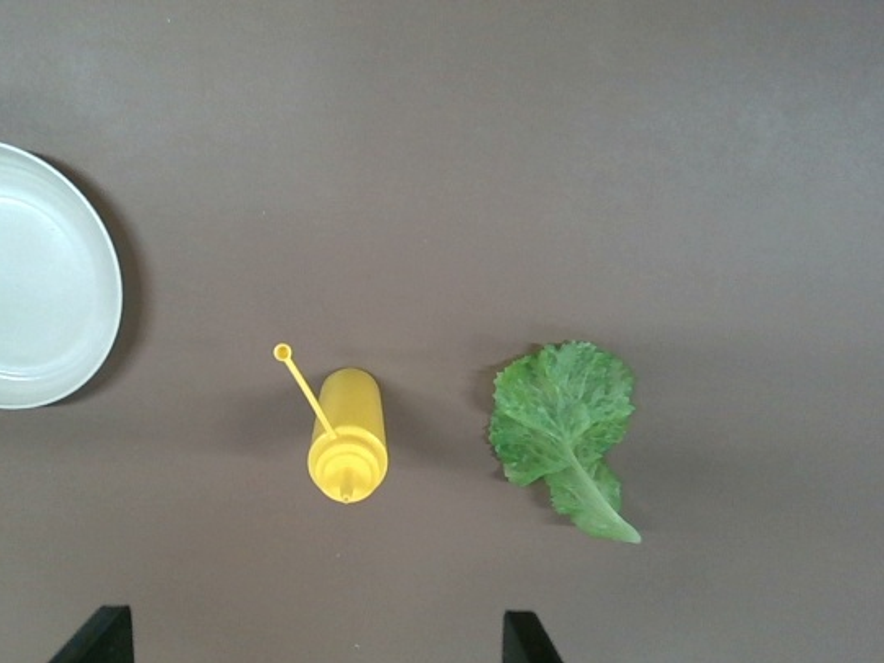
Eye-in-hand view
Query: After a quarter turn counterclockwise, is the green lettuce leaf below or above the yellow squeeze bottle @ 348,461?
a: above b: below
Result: a
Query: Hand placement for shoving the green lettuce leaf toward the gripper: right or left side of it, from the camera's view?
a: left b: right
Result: b
